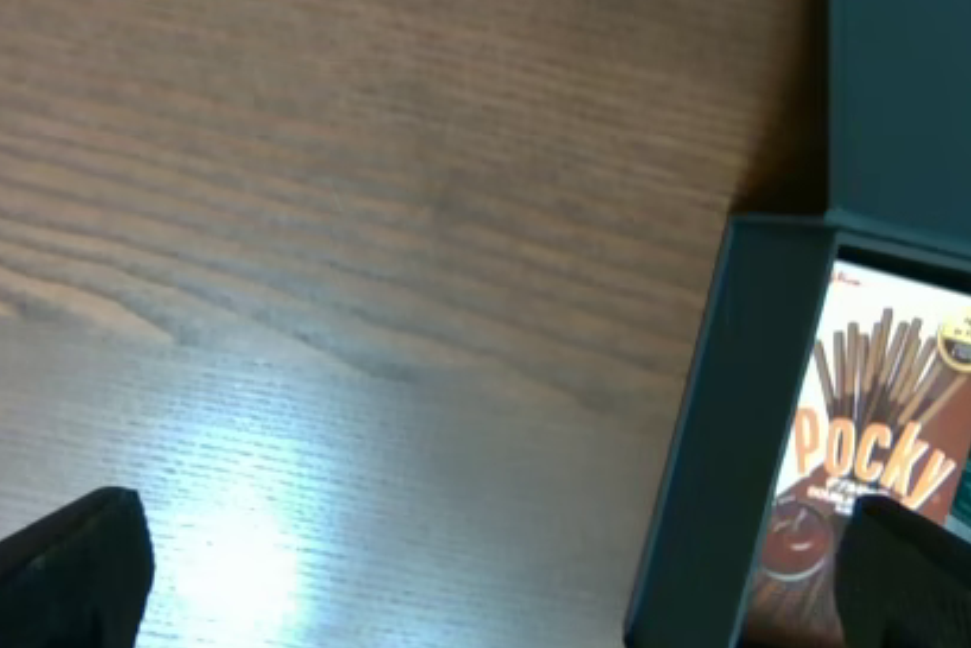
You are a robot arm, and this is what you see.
is the Pocky box located at (912,333) right of your jaws? Answer yes or no.
Answer:
Yes.
Would going 20 cm forward take the gripper's fingertips beyond the Pocky box located at (912,333)? Answer yes or no.
Answer:
Yes.
